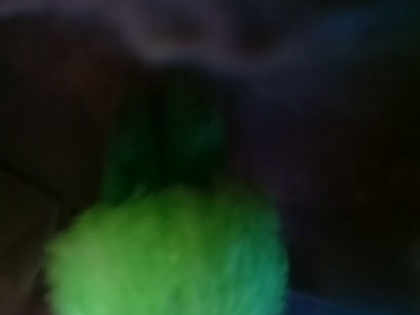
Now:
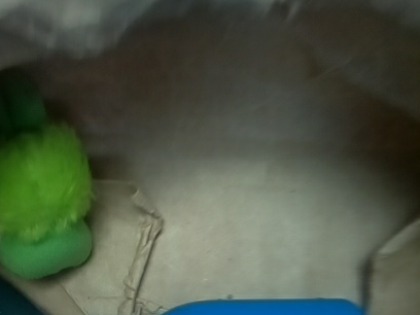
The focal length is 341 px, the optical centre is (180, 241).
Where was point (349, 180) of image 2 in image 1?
out of view
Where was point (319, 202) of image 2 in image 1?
out of view
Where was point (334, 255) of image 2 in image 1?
out of view
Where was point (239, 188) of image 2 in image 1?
out of view
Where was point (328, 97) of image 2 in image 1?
out of view
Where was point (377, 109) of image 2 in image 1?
out of view
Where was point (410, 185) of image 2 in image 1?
out of view
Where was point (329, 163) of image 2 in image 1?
out of view
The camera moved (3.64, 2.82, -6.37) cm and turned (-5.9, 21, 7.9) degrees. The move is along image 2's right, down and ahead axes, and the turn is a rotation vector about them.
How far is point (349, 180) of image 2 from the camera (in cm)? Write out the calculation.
Match in image 1: out of view, so can't triangulate
Depth by eye: about 15.5 cm
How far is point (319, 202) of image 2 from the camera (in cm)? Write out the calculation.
Match in image 1: out of view, so can't triangulate
Depth by eye: about 15.6 cm
